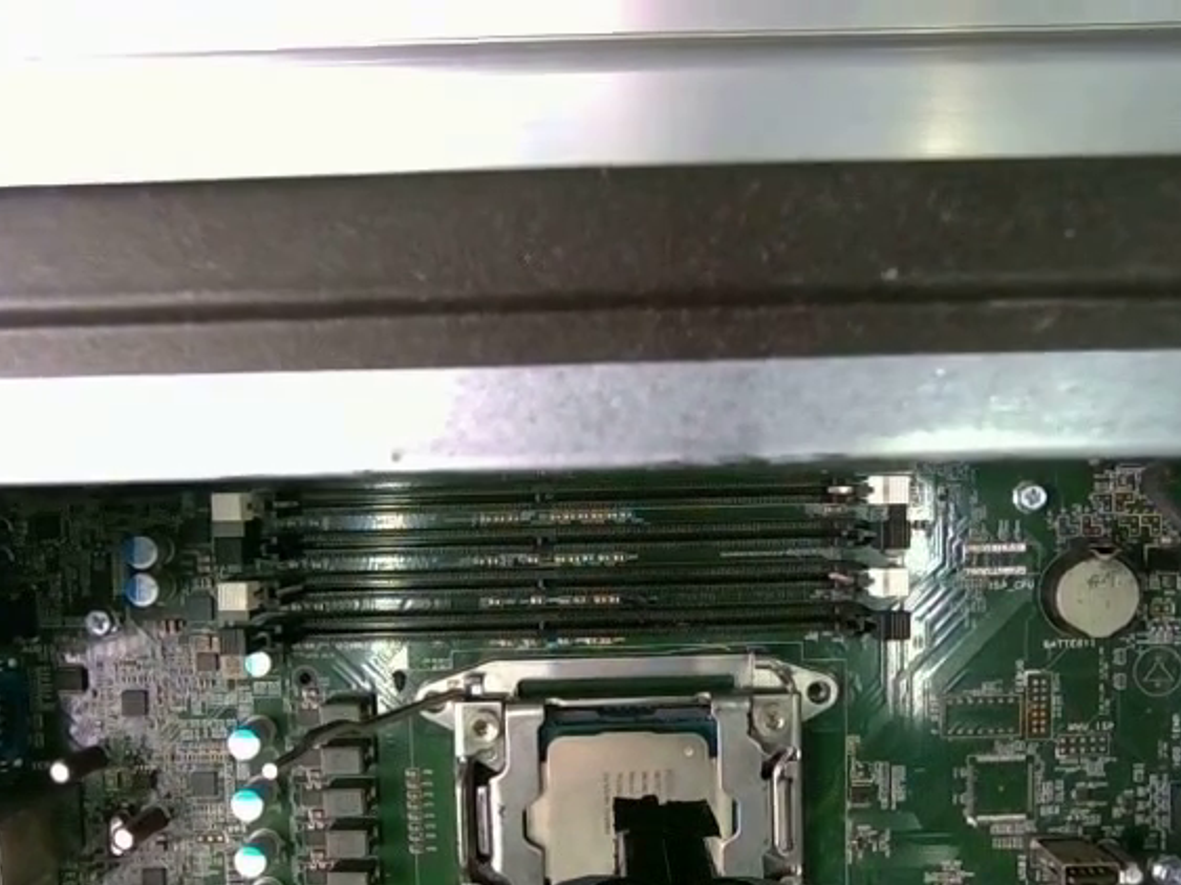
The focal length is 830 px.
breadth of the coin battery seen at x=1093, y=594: 2.3 centimeters
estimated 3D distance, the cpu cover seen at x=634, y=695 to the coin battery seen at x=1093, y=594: 11.2 centimeters
